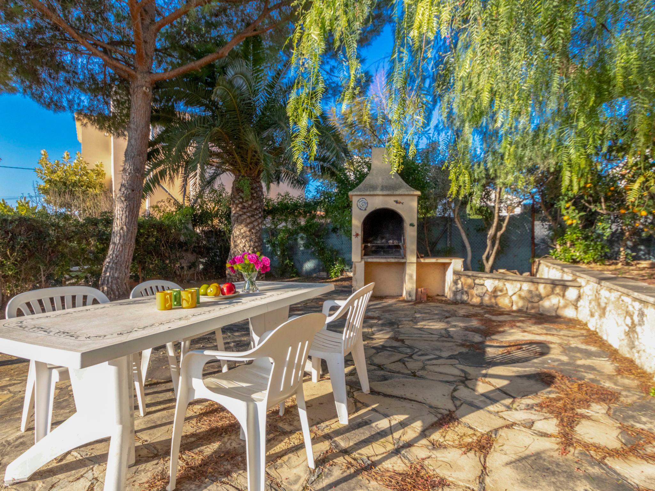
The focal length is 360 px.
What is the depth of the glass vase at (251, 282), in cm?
338.5
